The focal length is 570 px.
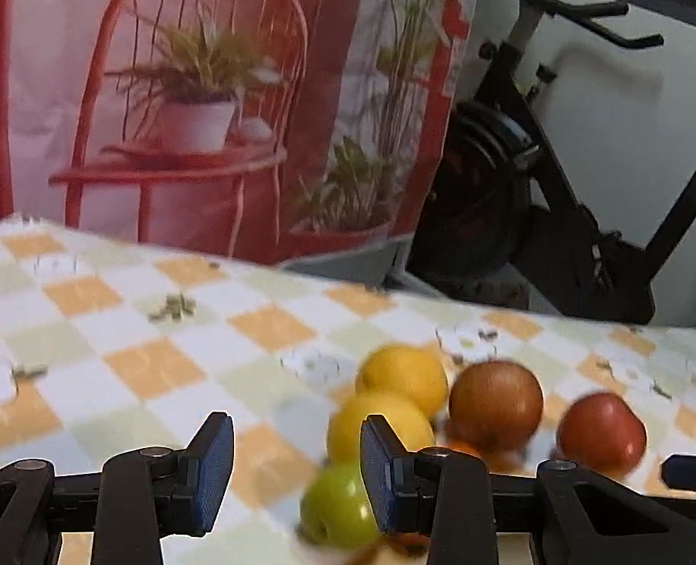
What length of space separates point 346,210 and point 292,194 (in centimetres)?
17.7

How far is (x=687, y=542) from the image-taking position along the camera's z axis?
0.212 feet

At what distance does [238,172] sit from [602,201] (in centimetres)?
104.8

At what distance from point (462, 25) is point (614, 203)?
2.133ft

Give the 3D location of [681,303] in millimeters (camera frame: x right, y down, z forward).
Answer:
(935, 53, 1394)

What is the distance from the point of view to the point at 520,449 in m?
0.386

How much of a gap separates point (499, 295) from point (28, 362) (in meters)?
1.430

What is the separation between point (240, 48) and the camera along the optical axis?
86.4cm

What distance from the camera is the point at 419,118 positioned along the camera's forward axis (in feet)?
4.241

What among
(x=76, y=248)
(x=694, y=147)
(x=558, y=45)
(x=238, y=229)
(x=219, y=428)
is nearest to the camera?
(x=219, y=428)

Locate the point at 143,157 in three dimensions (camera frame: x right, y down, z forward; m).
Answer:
(-0.316, -0.197, 0.833)

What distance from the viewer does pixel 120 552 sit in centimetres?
6.7

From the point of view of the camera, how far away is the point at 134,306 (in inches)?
17.26

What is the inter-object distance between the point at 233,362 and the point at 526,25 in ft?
4.052

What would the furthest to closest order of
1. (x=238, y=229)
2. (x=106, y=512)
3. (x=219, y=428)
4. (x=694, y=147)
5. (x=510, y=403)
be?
(x=694, y=147) → (x=238, y=229) → (x=510, y=403) → (x=219, y=428) → (x=106, y=512)

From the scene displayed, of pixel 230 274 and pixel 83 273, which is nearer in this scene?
pixel 83 273

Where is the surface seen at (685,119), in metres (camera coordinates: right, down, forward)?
(0.911, -0.432, 1.282)

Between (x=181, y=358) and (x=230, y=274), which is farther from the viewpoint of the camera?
(x=230, y=274)

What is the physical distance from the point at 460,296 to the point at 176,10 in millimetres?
1131

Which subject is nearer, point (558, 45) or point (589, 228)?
point (589, 228)

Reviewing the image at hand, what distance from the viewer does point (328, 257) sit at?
1294 mm

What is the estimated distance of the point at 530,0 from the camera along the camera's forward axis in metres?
1.087

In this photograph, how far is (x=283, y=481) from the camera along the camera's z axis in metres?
0.316
